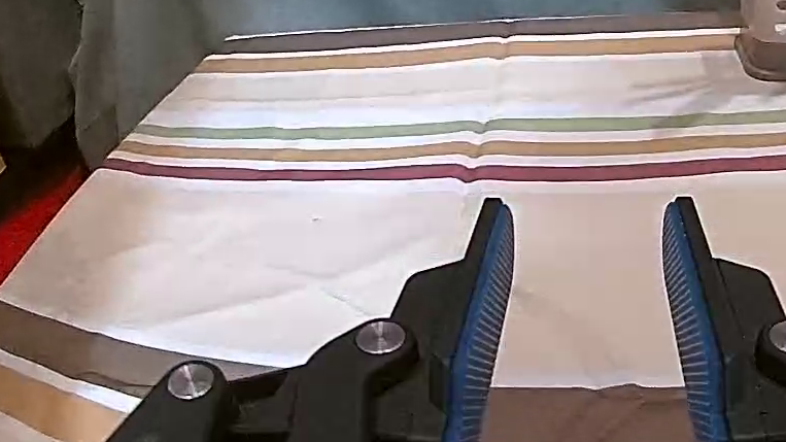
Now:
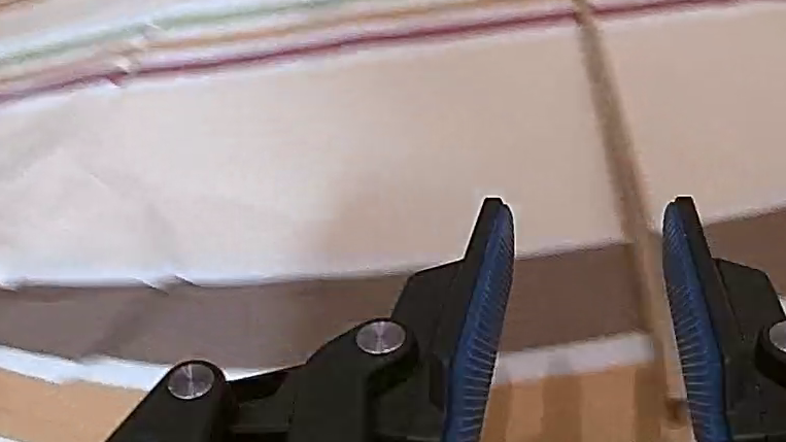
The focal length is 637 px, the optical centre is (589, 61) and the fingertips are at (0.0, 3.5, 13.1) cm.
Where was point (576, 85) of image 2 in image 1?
out of view
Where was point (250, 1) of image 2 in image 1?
[589, 110]
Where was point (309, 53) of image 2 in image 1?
[666, 172]
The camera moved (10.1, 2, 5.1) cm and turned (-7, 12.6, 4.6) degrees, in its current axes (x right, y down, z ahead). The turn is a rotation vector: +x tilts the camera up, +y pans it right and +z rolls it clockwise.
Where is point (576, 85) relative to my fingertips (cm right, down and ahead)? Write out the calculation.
Match in image 1: out of view, so can't triangulate
Estimated depth ≈ 24.5 cm
Right of the camera = (x - centre x) · depth / focal length = (576 - 589) · 24.5 / 637 = -0.5 cm
Down from the camera = (y - centre y) · depth / focal length = (85 - 61) · 24.5 / 637 = 0.9 cm
From the fingertips = (right, down, depth) - fingertips = (-0.5, 0.9, 24.5) - (0.0, 3.5, 13.1) = (-0.5, -2.6, 11.4) cm
If I closed now, would that point be between the fingertips? no
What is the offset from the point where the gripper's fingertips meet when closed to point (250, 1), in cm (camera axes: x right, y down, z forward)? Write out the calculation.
Match in image 1: (589, 110)
Lens distortion: too large to triangulate
Estimated depth ≈ 30.8 cm
Right of the camera ≈ -18.3 cm
Down from the camera ≈ -3.2 cm
From the fingertips = (right, down, depth) - fingertips = (-18.3, -3.2, 30.8) - (0.0, 3.5, 13.1) = (-18.3, -6.7, 17.7) cm
If I closed now, would that point be between the fingertips? no
